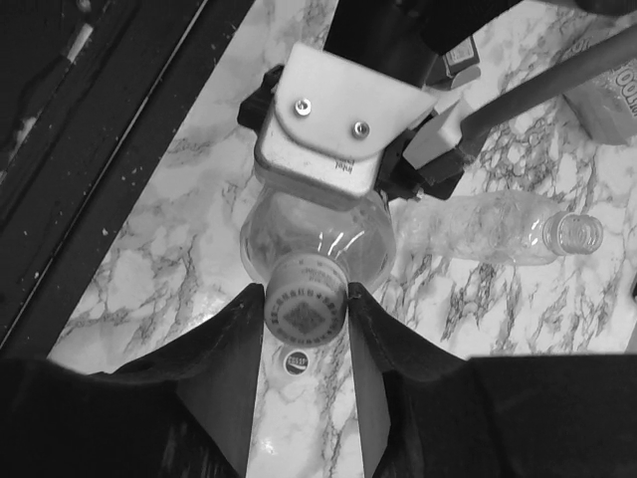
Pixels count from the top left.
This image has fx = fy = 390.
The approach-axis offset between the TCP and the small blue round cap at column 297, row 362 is 8.2 cm.
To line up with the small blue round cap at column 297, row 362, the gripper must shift left.
